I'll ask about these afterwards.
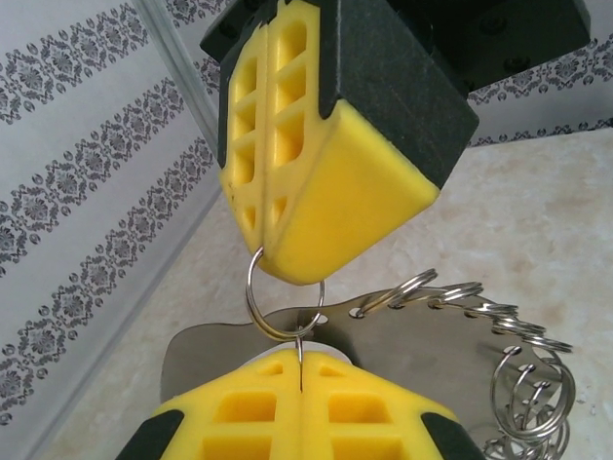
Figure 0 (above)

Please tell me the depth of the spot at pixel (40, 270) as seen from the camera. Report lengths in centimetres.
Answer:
Around 50.5 centimetres
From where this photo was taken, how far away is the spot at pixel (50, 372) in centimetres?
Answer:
Around 50.4 centimetres
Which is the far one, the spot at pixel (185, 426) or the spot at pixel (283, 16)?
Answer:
The spot at pixel (283, 16)
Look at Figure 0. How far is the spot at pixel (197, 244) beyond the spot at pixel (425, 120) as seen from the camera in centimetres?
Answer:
Around 60.2 centimetres
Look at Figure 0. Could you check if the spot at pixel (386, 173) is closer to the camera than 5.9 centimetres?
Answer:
No
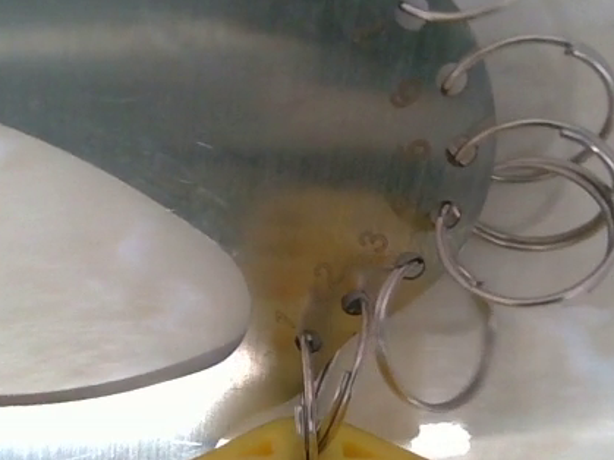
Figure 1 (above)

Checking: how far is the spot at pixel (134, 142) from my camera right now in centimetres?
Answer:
Around 8.4 centimetres
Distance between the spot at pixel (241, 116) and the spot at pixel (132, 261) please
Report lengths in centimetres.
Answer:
Around 2.8 centimetres
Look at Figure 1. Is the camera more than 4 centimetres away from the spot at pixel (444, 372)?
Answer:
Yes
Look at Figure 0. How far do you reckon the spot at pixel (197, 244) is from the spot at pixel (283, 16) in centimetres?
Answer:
Around 63.2 centimetres
